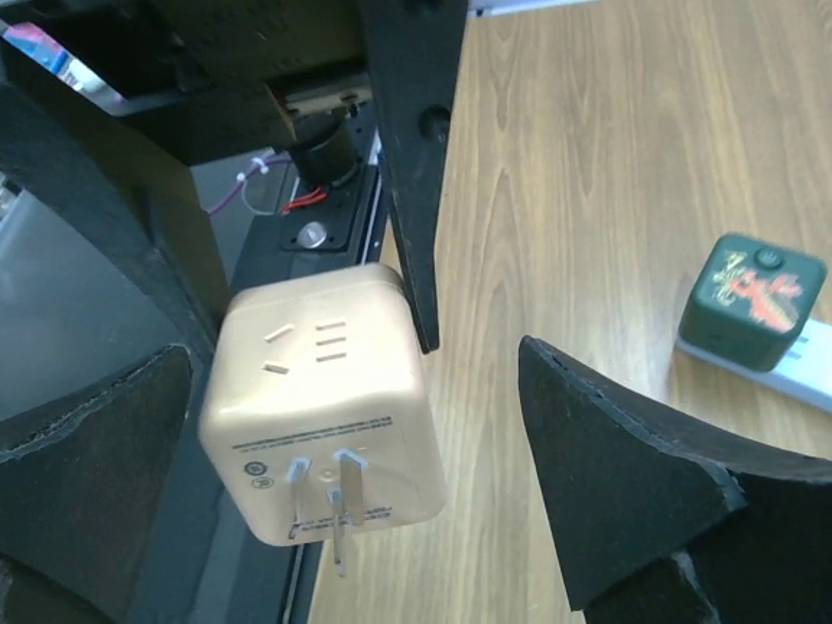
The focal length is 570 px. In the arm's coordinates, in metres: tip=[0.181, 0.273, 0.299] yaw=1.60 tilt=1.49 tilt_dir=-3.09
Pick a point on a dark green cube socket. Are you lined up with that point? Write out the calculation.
Dark green cube socket: at (756, 288)
Spot straight below the gripper: (352, 355)
Offset right in the picture ≈ 0.178 m
Offset up in the picture ≈ 0.108 m
Picture right, in the arm's axes = (cos(yaw), sin(yaw)) = (cos(1.60), sin(1.60)) = (-0.029, 1.000)
Picture up, in the arm's axes = (-sin(yaw), cos(yaw)) = (-1.000, -0.029)
Move = offset right × picture right + offset up × picture up = 0.178 × (-0.029, 1.000) + 0.108 × (-1.000, -0.029) = (-0.113, 0.175) m
Goal = tip + move = (0.181, 0.273) + (-0.113, 0.175) = (0.068, 0.448) m
Length of the move = √((-0.113)² + 0.175²) = 0.208 m
Lined up (within 0.02 m)? 0.208 ≥ 0.02, so no
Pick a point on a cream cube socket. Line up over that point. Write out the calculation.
Cream cube socket: at (317, 425)
Spot straight below the gripper: (352, 355)
Offset right in the picture ≈ -0.009 m
Offset up in the picture ≈ -0.018 m
Picture right, in the arm's axes = (cos(yaw), sin(yaw)) = (cos(1.60), sin(1.60)) = (-0.029, 1.000)
Picture up, in the arm's axes = (-sin(yaw), cos(yaw)) = (-1.000, -0.029)
Move = offset right × picture right + offset up × picture up = -0.009 × (-0.029, 1.000) + (-0.018) × (-1.000, -0.029) = (0.018, -0.008) m
Goal = tip + move = (0.181, 0.273) + (0.018, -0.008) = (0.199, 0.265) m
Length of the move = √(0.018² + (-0.008)²) = 0.01970 m
Already lined up (within 0.02 m)? 0.01970 < 0.02, so yes
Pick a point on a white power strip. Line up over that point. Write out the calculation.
White power strip: at (800, 374)
Spot straight below the gripper: (352, 355)
Offset right in the picture ≈ 0.206 m
Offset up in the picture ≈ 0.078 m (as if seen from straight overhead; perspective puts the point's pixel below the landing spot)
Picture right, in the arm's axes = (cos(yaw), sin(yaw)) = (cos(1.60), sin(1.60)) = (-0.029, 1.000)
Picture up, in the arm's axes = (-sin(yaw), cos(yaw)) = (-1.000, -0.029)
Move = offset right × picture right + offset up × picture up = 0.206 × (-0.029, 1.000) + 0.078 × (-1.000, -0.029) = (-0.084, 0.204) m
Goal = tip + move = (0.181, 0.273) + (-0.084, 0.204) = (0.097, 0.477) m
Length of the move = √((-0.084)² + 0.204²) = 0.221 m
Already lined up (within 0.02 m)? 0.221 ≥ 0.02, so no
